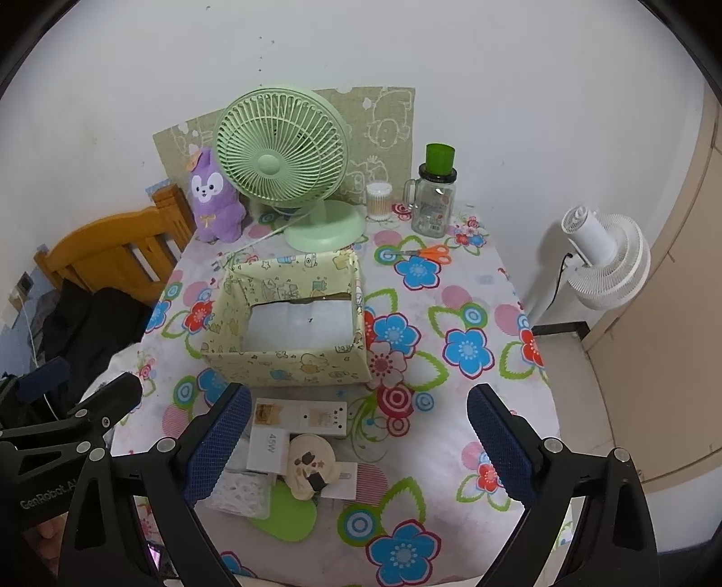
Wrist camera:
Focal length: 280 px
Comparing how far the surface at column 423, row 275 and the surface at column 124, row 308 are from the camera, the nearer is the surface at column 423, row 275.
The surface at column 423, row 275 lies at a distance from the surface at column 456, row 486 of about 0.343 m.
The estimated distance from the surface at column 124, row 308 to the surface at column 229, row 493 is 0.873 m.
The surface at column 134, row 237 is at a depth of 0.599 m.
